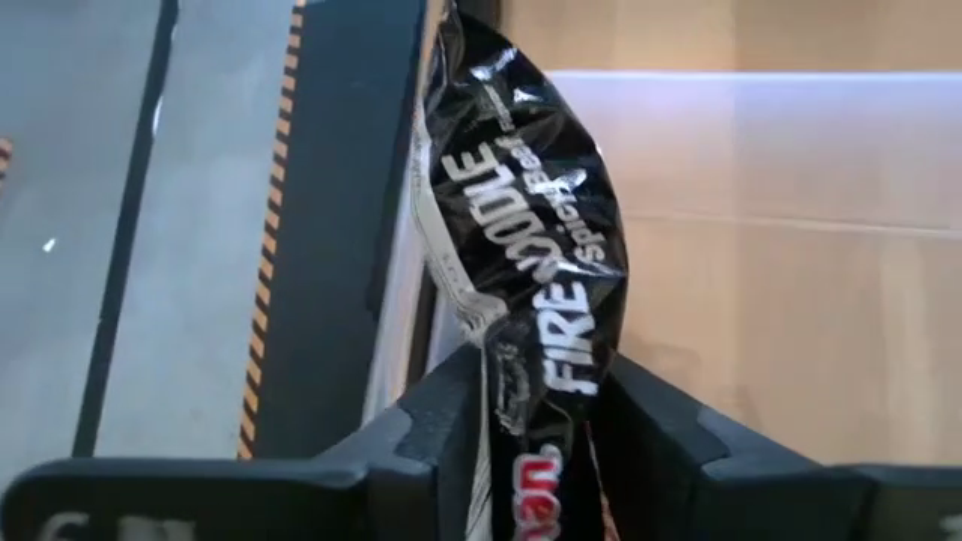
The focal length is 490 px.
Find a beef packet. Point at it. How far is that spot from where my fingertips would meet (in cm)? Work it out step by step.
Where the fingertips would meet: pixel (530, 361), depth ~ 11.0 cm
Beef packet: pixel (516, 203), depth ~ 8.9 cm
Ahead = object depth - fingertip depth = 8.9 - 11.0 = -2.1 cm
Right of the fingertips ~ -0.4 cm
Down from the fingertips ~ -3.2 cm
Distance = sqrt(ahead**2 + right**2 + down**2) = sqrt((-2.1)**2 + (-0.4)**2 + (-3.2)**2) = 3.8 cm
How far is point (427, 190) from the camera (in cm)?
9.4
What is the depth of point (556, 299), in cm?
8.2
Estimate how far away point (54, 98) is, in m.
1.550
